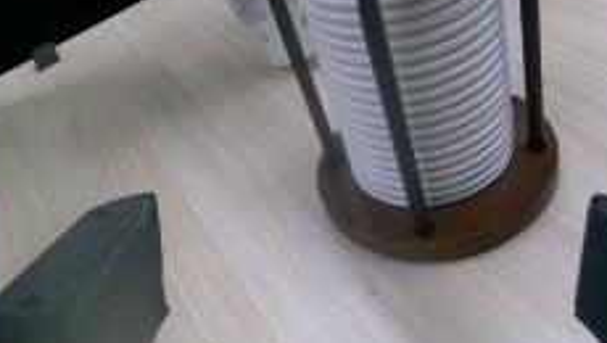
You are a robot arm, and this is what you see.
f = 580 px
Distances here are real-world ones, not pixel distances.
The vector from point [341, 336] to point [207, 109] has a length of 19.4 centimeters.
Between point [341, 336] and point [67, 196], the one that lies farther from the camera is point [67, 196].
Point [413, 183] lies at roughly 20.6 centimeters from the camera.
